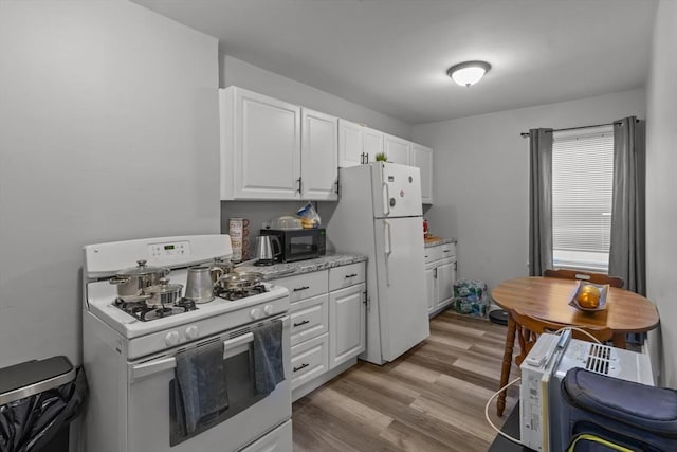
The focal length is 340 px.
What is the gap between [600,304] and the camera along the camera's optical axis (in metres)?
1.78

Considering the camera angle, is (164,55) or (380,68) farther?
(380,68)

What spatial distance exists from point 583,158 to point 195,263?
386 centimetres

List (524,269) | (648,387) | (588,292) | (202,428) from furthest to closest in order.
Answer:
1. (524,269)
2. (588,292)
3. (202,428)
4. (648,387)

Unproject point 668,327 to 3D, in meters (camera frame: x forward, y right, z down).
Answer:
(1.45, 1.41, 0.44)

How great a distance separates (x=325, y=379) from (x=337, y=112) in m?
2.52

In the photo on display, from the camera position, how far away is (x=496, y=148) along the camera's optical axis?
411 cm

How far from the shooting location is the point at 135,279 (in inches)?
60.4

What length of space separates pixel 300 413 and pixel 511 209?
10.7 feet

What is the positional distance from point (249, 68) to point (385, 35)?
3.63ft

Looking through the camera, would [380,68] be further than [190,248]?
Yes

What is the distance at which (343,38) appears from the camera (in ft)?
7.58

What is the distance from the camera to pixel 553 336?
3.30 ft

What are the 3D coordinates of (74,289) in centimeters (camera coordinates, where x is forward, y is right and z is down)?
(172, -133, 32)

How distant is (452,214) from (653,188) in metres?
2.31

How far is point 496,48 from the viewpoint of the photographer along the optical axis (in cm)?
244

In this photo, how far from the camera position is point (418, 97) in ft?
11.8

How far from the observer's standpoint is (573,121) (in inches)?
142

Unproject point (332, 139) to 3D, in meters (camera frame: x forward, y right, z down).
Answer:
(2.99, -0.05, -0.76)

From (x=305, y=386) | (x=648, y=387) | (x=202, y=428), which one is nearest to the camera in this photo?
(x=648, y=387)

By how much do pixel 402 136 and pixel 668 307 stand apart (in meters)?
3.55

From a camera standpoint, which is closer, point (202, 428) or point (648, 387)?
point (648, 387)

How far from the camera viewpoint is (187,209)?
2143 mm
